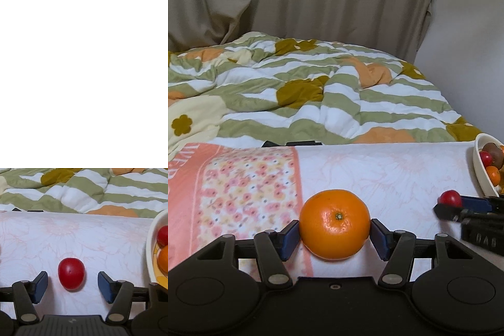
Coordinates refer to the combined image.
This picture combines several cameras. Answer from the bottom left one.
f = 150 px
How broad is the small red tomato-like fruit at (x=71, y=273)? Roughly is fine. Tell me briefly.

The small red tomato-like fruit at (x=71, y=273): about 1 inch.

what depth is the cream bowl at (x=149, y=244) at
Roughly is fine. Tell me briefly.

That's 6 inches.

